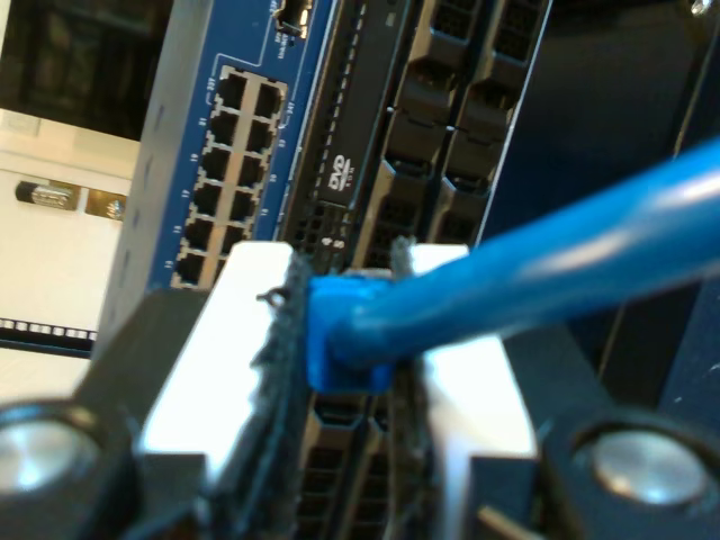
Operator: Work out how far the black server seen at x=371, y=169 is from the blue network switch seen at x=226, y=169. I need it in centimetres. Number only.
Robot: 5.7
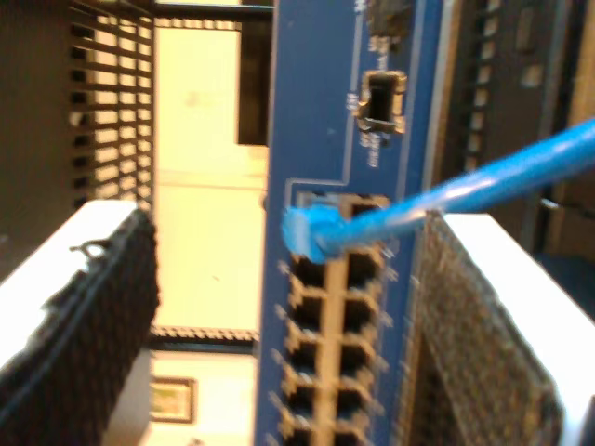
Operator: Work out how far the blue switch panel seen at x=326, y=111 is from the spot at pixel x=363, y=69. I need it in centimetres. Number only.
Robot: 1.4
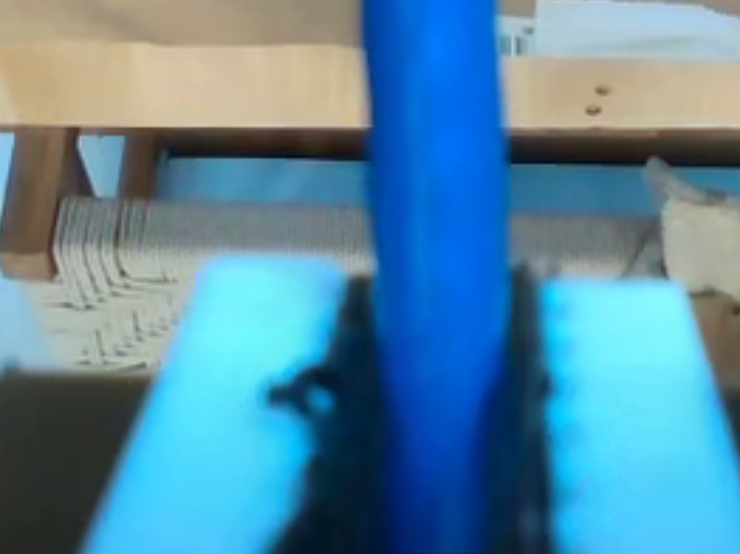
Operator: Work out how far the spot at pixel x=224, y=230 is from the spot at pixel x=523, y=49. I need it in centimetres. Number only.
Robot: 114.9
